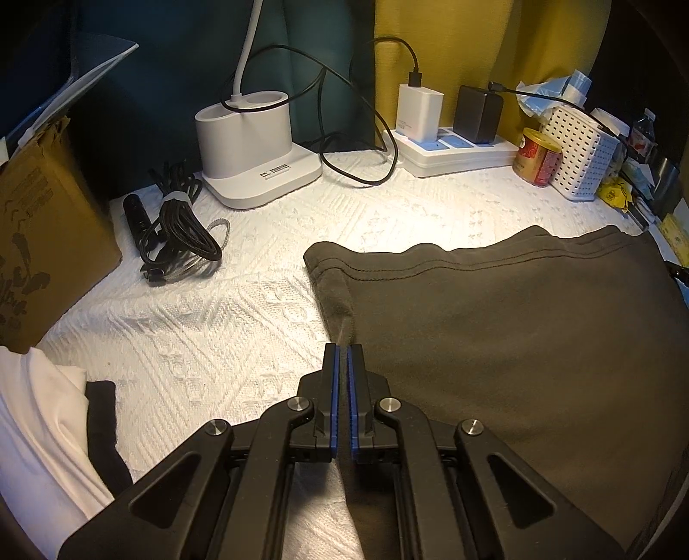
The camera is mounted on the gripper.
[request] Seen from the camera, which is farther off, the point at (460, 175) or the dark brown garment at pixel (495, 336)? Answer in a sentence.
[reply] Between the point at (460, 175) and the dark brown garment at pixel (495, 336), the more distant from the lens is the point at (460, 175).
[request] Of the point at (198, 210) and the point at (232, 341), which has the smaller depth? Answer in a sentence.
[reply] Looking at the point at (198, 210) and the point at (232, 341), what sits nearer the lens is the point at (232, 341).
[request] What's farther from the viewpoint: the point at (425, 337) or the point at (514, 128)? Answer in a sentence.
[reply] In terms of distance to the camera, between the point at (425, 337) and the point at (514, 128) the larger belongs to the point at (514, 128).
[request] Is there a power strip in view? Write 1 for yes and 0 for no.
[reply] 1
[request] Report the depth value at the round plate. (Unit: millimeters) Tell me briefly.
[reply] The camera can't see the round plate from here.
